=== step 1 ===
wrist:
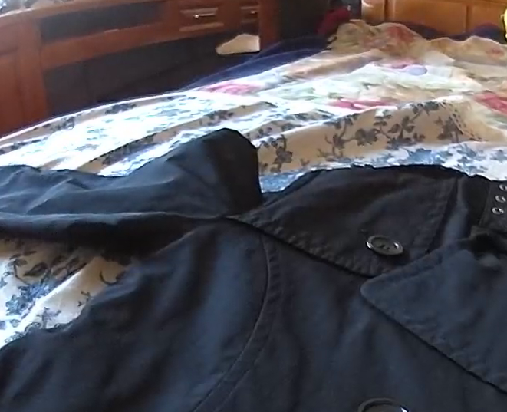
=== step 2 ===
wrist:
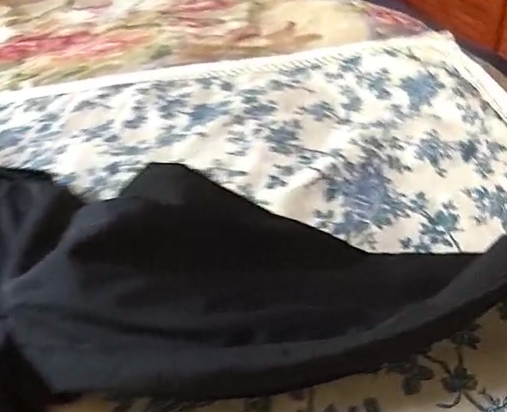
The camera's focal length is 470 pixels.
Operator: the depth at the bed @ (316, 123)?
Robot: Roughly 18.1 inches.
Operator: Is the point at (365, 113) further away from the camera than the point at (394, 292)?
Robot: Yes.
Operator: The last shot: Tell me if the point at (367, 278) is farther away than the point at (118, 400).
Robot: Yes.
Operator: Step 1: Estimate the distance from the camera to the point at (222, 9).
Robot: Roughly 68.9 inches.
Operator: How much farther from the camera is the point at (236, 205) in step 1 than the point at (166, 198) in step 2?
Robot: 2.6 inches.
